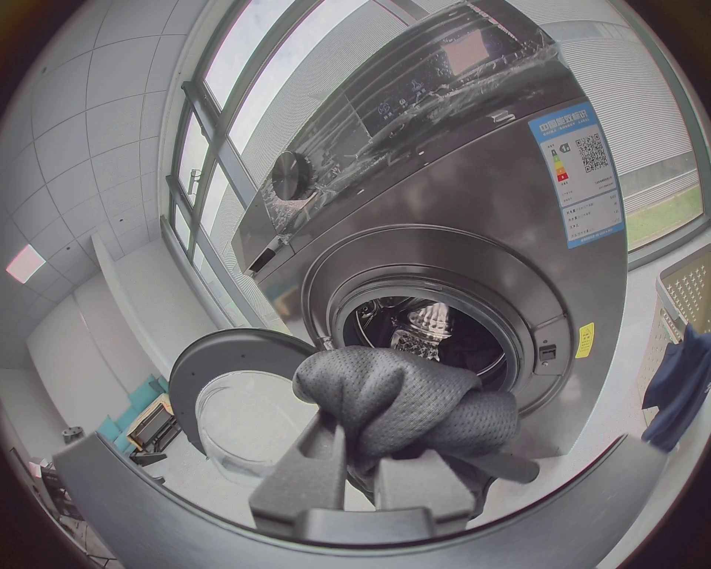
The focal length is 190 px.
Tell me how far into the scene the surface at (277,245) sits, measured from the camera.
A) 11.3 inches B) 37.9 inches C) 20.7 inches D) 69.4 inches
A

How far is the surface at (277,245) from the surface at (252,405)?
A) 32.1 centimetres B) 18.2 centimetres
A

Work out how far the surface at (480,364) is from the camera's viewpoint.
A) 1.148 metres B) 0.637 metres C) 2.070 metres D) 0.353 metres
D

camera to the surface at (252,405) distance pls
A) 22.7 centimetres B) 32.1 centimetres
B

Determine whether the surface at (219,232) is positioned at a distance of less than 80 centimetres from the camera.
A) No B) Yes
A

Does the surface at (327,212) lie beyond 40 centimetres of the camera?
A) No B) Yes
A

